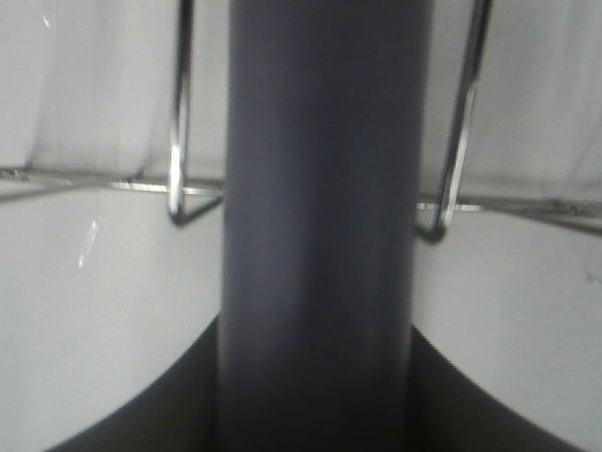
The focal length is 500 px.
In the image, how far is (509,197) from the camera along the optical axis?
0.187 metres

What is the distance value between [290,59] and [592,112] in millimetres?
151

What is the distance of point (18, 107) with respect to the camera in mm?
179

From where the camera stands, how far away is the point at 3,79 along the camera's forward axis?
0.581 ft

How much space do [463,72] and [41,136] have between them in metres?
0.152

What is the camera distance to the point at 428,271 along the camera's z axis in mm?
194

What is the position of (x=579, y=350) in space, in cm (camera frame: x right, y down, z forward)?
(10.8, 4.8, 20.0)

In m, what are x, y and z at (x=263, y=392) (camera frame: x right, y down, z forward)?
(-0.006, 0.025, 0.078)

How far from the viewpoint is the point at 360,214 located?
0.077m

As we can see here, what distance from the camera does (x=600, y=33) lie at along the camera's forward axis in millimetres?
175

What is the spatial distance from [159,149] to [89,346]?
81 mm

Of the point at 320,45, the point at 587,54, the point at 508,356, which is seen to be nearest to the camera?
the point at 320,45

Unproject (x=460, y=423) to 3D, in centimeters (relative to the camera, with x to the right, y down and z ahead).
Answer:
(2.2, 2.7, 7.1)

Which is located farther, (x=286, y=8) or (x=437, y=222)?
(x=437, y=222)

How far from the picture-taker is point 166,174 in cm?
18.5

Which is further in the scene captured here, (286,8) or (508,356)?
(508,356)

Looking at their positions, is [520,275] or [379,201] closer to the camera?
[379,201]

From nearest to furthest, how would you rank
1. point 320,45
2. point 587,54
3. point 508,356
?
point 320,45 → point 587,54 → point 508,356

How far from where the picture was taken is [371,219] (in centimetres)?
7.8

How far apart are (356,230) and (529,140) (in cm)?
13.4

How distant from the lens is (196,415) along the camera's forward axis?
7.3 centimetres
